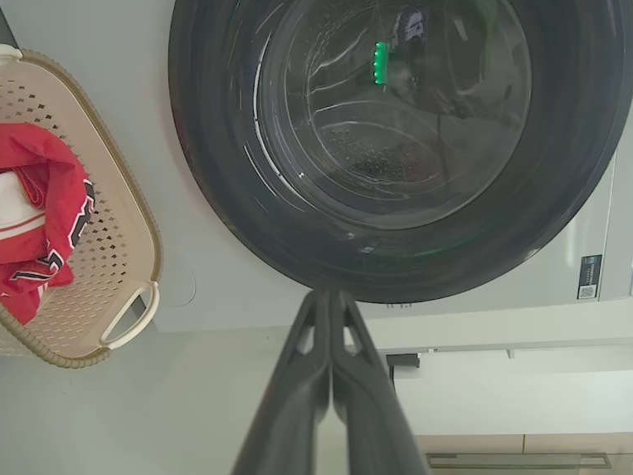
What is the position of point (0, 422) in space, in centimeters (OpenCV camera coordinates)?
(-39.3, 23.0, 48.6)

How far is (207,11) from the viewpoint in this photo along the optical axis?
43.4 cm

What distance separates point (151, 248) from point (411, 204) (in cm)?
34.0

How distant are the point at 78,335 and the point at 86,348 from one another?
3.3cm

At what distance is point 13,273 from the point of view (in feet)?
1.32

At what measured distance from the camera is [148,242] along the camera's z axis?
1.722ft

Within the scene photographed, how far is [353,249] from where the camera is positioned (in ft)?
1.70

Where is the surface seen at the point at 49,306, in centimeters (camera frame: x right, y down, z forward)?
(-34.2, 8.9, 51.5)

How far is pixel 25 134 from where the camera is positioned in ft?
1.27

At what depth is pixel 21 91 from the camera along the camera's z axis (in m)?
0.40

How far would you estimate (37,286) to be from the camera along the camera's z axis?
0.41 m

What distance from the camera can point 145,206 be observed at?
0.52 metres

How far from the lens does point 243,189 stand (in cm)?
51.1

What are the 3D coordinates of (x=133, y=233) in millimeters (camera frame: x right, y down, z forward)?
(-232, -4, 519)
